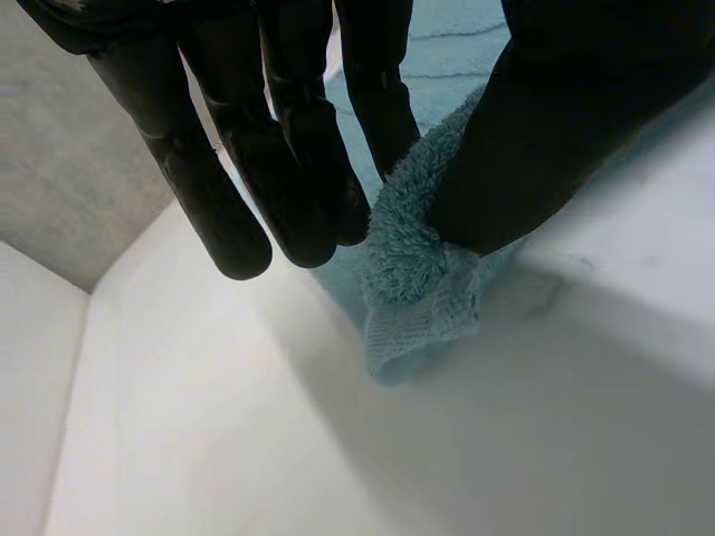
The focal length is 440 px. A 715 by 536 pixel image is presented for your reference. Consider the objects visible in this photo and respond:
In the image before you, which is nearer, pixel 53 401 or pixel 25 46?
pixel 53 401

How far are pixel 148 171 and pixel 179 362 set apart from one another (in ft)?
1.321

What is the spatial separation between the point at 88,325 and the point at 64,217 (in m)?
0.172

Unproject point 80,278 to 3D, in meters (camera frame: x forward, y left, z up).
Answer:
(0.590, 0.376, -0.009)

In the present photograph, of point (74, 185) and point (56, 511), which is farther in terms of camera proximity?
point (74, 185)

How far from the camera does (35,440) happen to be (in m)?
0.316

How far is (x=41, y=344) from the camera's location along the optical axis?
0.416 metres

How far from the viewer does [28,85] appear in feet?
1.652

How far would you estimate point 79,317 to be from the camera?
510 millimetres

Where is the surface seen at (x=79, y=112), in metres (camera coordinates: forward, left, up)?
(0.532, 0.341, 0.196)

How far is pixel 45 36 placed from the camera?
1.633ft

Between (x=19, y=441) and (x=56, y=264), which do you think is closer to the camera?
(x=19, y=441)

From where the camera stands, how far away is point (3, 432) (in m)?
0.305

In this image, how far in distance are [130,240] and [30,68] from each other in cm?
22.5

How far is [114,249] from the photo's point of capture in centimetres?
59.8

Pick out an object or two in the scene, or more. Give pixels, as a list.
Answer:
- teal towel [422,286]

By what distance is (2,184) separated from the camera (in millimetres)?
523

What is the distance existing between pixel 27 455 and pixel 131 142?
0.402 meters
